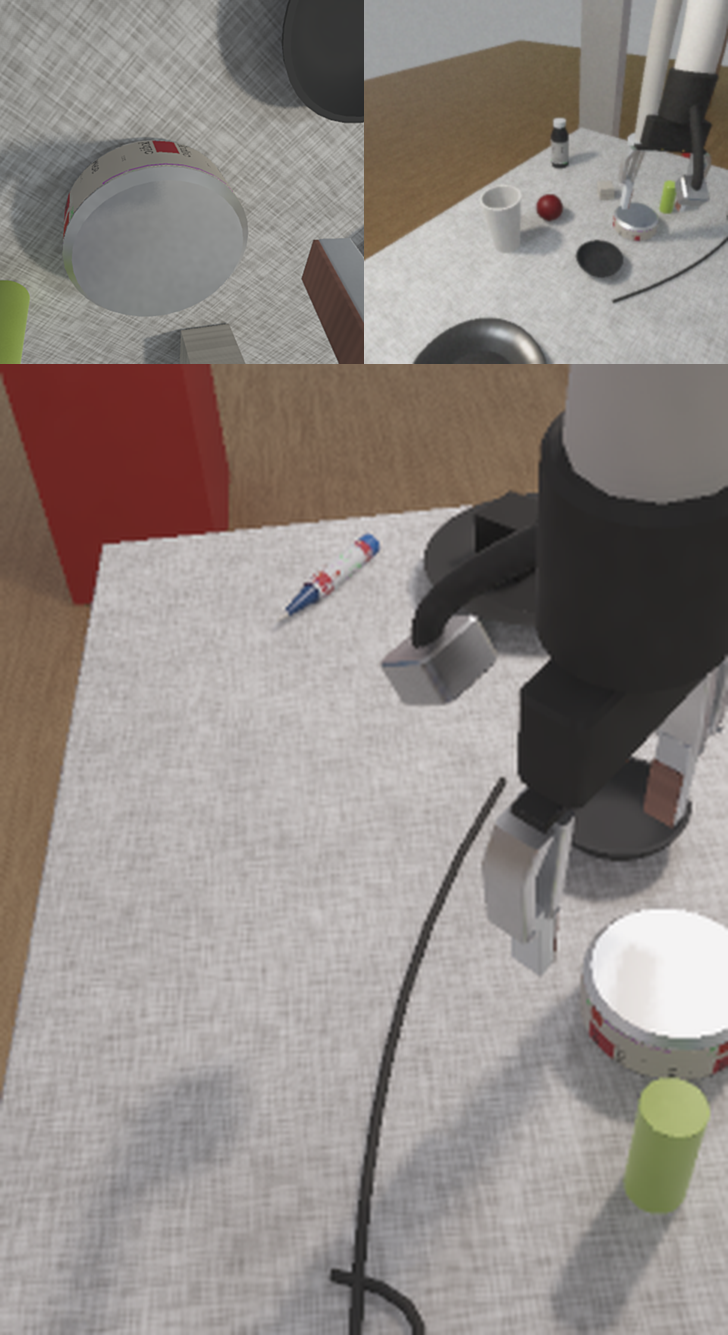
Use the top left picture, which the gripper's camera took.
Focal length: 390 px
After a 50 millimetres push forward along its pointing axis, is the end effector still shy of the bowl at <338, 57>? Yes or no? yes
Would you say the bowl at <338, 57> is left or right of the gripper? right
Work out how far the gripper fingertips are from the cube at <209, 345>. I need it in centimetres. 15.5 centimetres
